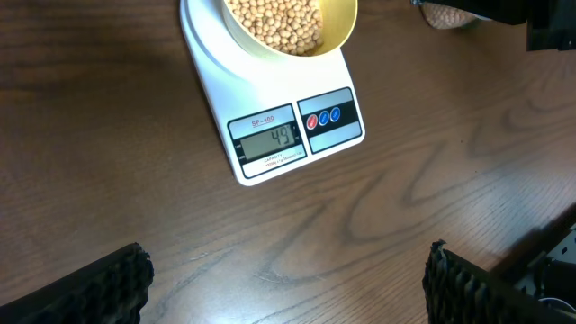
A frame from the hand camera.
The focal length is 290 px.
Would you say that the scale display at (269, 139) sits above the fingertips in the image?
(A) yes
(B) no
A
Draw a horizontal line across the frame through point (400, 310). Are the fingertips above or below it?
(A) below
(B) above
B
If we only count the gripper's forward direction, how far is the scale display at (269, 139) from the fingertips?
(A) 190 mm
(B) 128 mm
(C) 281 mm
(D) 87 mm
A
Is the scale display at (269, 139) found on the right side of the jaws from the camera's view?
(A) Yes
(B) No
B
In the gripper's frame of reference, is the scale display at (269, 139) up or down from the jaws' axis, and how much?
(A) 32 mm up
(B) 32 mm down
B
